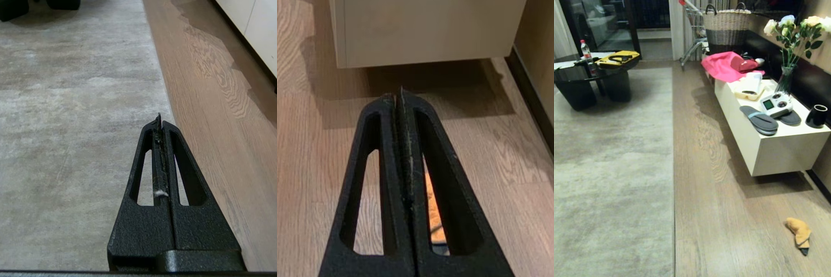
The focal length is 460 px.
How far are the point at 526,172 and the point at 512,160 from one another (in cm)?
3.7

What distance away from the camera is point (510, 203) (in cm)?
92.9

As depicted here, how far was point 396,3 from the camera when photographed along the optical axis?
0.876 meters

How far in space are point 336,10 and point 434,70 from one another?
1.217ft

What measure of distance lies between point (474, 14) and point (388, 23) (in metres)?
0.175

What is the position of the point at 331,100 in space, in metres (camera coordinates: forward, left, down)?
(1.056, 0.199, -0.090)

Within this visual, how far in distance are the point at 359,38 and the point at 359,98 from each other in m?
0.190

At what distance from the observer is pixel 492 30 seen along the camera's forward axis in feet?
3.226

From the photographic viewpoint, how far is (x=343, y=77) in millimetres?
1111

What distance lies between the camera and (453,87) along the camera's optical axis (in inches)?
44.34

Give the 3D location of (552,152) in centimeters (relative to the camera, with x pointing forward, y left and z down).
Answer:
(101.6, -28.2, 2.7)

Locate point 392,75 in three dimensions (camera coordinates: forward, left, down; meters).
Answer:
(1.137, 0.061, -0.160)

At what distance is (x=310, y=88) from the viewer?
1.074 m

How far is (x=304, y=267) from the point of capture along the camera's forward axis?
31.12 inches

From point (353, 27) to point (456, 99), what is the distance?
0.324m

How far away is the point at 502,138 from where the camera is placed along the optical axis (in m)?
1.039

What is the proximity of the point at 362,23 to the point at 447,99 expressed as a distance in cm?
30.1

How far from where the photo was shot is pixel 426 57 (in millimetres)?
995
